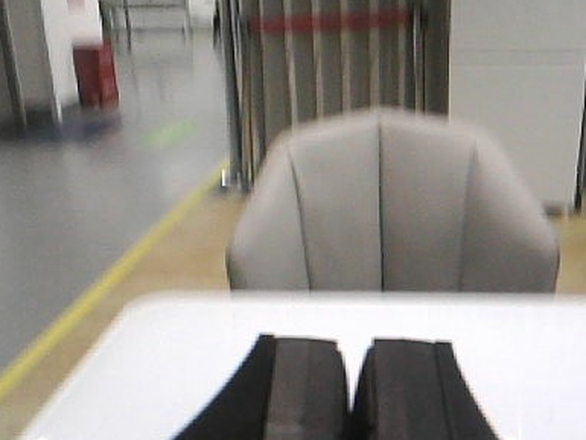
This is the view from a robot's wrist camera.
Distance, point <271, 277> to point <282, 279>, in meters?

I'd say 0.022 m.

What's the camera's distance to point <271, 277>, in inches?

It's about 43.8 in away.

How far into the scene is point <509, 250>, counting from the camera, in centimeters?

It's 108.9 cm away.

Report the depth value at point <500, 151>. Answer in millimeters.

The camera is 1161 mm from point <500, 151>.

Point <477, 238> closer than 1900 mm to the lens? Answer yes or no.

yes

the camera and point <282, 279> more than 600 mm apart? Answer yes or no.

yes

